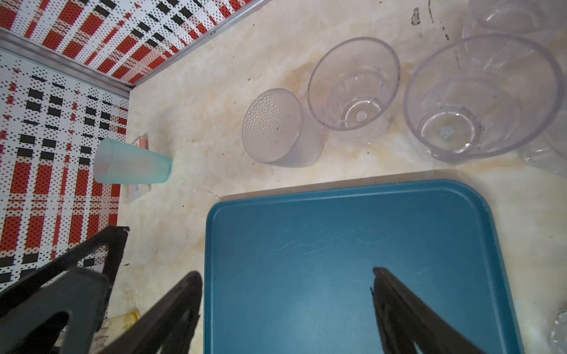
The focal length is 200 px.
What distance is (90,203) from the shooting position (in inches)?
21.96

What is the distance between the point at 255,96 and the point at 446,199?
12.36 inches

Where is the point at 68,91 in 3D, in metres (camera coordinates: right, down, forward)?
(-0.598, -0.213, 0.547)

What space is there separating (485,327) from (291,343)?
0.682 ft

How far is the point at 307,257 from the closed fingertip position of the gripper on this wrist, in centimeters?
18.6

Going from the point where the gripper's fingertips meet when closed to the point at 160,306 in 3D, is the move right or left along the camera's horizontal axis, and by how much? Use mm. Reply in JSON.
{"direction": "left", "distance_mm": 45}

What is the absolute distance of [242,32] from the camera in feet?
1.31

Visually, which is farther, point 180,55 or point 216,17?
point 180,55

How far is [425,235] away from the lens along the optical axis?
0.693 ft

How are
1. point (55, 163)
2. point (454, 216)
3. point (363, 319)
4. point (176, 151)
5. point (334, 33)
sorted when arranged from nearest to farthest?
point (454, 216), point (363, 319), point (334, 33), point (176, 151), point (55, 163)

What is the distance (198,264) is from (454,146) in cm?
42.3

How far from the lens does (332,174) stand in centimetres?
27.4

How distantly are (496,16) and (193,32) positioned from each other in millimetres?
570

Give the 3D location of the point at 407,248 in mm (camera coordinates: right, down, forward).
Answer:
(134, 76, 217)

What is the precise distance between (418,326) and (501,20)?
0.30 metres

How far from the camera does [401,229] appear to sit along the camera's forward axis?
0.22 metres

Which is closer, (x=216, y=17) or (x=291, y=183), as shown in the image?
(x=291, y=183)

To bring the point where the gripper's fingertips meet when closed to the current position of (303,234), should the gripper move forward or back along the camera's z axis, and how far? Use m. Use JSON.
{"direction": "forward", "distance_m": 0.182}

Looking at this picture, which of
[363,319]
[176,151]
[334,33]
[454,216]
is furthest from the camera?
[176,151]

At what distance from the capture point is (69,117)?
1.777 feet

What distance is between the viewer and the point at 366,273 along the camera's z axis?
9.16 inches

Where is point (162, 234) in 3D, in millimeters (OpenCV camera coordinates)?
(-271, 123, 440)

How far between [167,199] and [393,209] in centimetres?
44.7

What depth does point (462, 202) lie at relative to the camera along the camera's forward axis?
0.20 metres

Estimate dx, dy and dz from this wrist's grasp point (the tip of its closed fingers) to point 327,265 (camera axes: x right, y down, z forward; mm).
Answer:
(54, 59, 161)

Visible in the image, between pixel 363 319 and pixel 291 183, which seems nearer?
pixel 363 319

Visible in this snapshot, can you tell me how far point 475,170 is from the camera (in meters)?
0.20
